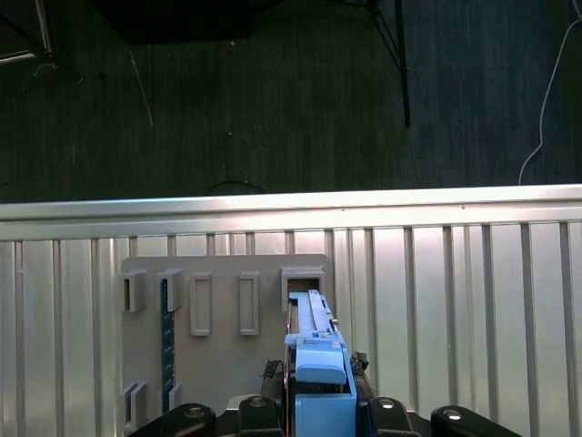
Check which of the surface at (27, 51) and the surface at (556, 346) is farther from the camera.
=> the surface at (27, 51)
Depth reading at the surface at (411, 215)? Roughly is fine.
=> 14 inches
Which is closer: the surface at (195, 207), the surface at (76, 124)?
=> the surface at (195, 207)
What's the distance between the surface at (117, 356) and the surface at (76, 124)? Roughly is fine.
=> 42 inches
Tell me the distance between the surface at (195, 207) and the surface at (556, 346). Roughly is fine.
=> 15 inches
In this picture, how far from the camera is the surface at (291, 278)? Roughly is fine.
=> 13 inches
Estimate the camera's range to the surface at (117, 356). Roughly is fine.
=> 14 inches
